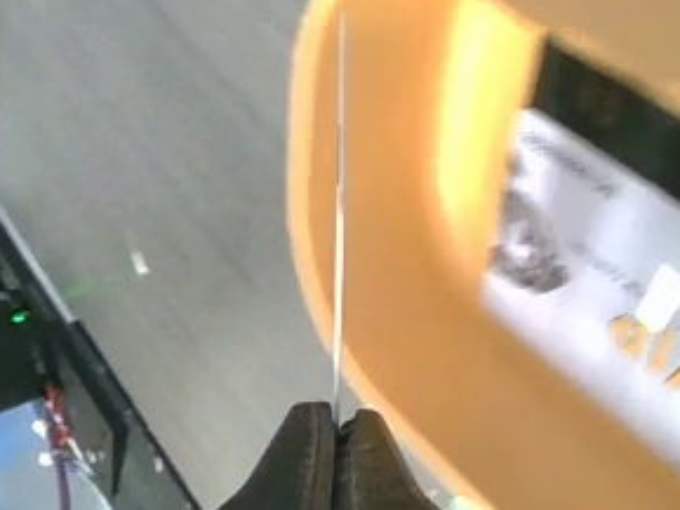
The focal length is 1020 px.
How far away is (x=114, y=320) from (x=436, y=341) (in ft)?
0.990

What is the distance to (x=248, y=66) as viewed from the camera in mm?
315

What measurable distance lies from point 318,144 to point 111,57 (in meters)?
0.210

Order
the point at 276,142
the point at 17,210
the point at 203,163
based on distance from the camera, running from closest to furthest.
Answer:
the point at 276,142 → the point at 203,163 → the point at 17,210

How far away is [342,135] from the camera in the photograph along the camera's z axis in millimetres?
218

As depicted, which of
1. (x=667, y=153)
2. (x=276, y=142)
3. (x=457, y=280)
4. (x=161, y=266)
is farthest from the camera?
(x=161, y=266)

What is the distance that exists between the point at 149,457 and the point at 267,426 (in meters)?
0.153

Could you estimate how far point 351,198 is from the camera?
0.228 meters

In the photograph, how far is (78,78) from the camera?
0.440 metres

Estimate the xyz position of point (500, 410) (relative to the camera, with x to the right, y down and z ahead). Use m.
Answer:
(0.035, 0.034, 0.219)

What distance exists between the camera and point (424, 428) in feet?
0.705

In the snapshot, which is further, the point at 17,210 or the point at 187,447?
the point at 17,210

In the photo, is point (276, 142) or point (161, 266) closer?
point (276, 142)

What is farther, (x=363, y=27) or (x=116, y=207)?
(x=116, y=207)

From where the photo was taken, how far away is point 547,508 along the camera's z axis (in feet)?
0.650

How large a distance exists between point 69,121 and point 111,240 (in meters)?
0.057

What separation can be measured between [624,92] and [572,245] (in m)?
0.037

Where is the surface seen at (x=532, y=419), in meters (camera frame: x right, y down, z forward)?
(0.041, 0.035, 0.217)

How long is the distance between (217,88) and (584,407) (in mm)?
174

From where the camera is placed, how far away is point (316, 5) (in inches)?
7.76

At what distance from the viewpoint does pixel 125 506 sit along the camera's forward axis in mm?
577

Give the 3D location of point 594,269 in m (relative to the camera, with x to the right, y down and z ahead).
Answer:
(0.052, 0.003, 0.208)

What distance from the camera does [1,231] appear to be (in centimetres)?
62.2
